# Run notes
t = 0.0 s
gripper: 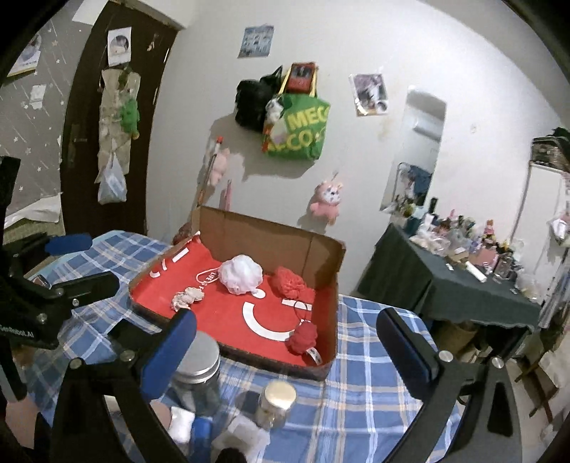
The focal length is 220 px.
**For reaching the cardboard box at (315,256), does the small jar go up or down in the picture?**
Up

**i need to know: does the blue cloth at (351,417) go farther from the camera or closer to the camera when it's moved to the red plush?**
Farther

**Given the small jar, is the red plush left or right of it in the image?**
Right

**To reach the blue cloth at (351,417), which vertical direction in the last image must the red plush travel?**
Down

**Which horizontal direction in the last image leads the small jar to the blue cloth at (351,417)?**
Right

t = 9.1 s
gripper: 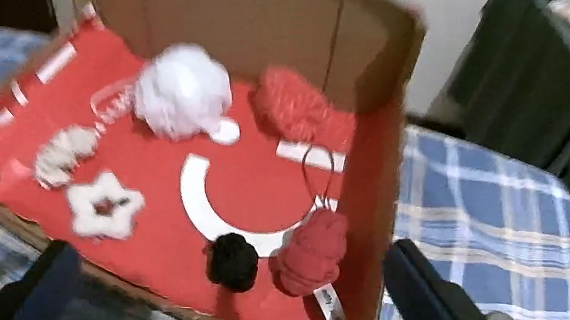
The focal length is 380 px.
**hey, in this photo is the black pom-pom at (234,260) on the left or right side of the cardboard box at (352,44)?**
Left

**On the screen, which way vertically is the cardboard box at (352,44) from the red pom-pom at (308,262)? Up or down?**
Up

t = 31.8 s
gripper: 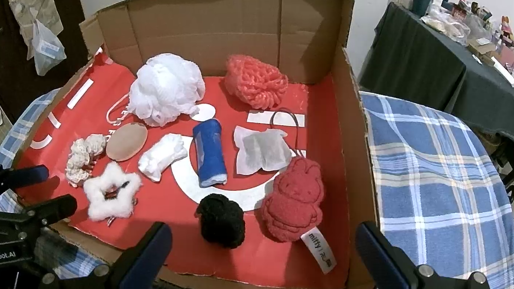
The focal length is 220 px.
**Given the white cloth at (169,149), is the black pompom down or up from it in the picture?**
Down

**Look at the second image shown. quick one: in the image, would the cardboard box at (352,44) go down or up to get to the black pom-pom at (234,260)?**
Down

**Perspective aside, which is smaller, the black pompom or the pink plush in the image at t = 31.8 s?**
The black pompom

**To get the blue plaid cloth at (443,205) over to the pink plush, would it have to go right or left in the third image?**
Left

